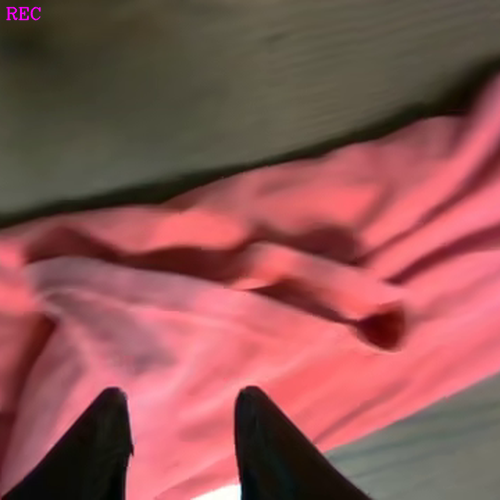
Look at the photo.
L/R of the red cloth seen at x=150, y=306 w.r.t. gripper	left
